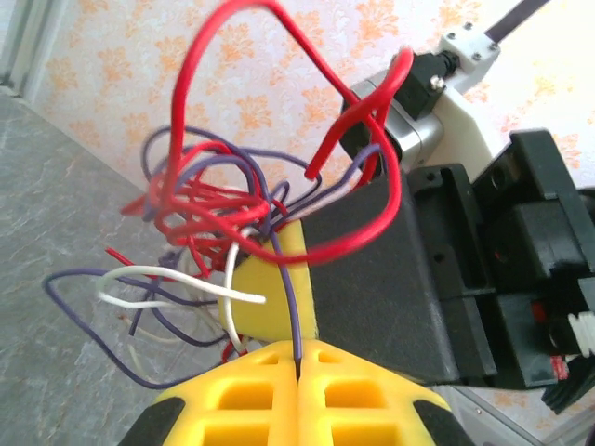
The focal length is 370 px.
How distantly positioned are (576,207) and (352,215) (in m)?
0.057

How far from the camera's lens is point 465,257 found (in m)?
0.110

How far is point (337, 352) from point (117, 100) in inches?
23.05

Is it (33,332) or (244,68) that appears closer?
(33,332)

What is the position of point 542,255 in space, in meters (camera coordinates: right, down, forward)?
(0.061, 0.008, 0.089)

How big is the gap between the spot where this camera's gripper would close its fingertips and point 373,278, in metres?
0.029

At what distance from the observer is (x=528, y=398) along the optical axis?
543mm

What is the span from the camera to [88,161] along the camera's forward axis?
18.39 inches

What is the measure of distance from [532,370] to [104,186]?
18.20 inches

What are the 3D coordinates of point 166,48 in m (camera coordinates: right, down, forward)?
(-0.179, -0.249, 0.516)

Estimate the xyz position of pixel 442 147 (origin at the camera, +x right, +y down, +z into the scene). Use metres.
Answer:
(0.063, -0.032, 0.153)

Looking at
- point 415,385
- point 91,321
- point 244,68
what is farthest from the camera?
point 244,68

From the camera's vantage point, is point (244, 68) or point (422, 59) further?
point (244, 68)

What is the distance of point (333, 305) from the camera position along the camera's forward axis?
10.0cm

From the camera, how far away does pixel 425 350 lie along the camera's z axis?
9.1cm

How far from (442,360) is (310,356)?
0.034m

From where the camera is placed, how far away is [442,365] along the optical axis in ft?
0.293

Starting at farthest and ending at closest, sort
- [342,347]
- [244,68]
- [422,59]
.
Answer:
[244,68], [422,59], [342,347]

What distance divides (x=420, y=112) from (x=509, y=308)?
81 millimetres

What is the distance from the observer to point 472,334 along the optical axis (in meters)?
0.094

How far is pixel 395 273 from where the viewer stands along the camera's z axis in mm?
99

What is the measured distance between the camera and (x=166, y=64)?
1.713 ft

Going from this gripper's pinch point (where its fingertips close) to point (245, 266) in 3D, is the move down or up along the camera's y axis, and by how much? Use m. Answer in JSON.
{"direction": "up", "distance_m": 0.021}

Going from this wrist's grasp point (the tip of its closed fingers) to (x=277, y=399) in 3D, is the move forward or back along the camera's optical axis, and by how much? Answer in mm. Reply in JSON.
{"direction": "back", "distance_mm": 28}

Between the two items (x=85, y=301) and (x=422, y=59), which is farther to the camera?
(x=85, y=301)

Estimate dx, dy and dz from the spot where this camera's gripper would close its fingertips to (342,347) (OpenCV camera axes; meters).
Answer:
(0.012, -0.002, 0.002)
